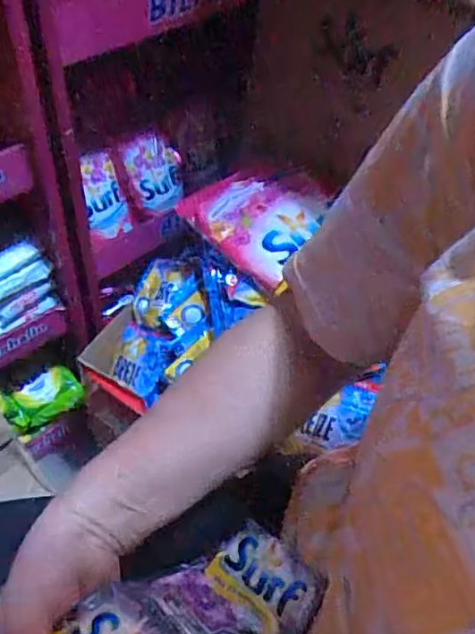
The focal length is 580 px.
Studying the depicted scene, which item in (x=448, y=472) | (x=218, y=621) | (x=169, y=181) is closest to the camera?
(x=448, y=472)

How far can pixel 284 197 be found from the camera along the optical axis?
65.9 centimetres

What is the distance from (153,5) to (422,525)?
1.848ft

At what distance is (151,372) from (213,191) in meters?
0.22

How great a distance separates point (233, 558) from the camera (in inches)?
15.02

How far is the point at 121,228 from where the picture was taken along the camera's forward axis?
756mm

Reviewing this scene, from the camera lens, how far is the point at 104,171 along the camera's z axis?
729mm

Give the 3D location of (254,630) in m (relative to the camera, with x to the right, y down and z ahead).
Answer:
(0.010, 0.181, 0.329)

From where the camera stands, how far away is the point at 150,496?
0.36 meters

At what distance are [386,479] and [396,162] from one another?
0.14m

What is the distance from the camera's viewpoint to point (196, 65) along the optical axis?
68.9cm

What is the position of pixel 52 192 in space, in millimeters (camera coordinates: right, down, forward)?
(-212, -143, 660)

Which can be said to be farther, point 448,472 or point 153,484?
point 153,484

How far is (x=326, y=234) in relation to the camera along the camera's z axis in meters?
0.34

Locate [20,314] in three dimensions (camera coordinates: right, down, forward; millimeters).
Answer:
(-272, -3, 713)

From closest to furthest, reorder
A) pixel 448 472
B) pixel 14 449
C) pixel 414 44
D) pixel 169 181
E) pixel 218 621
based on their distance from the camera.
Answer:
pixel 448 472 < pixel 218 621 < pixel 414 44 < pixel 14 449 < pixel 169 181

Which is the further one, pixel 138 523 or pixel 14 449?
pixel 14 449

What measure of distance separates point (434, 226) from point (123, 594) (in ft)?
0.88

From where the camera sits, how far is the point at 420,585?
19.6cm

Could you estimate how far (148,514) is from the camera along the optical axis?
362mm

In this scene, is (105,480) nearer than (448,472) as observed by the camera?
No

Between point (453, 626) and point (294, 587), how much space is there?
17.7cm

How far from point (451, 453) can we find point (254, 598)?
213 millimetres
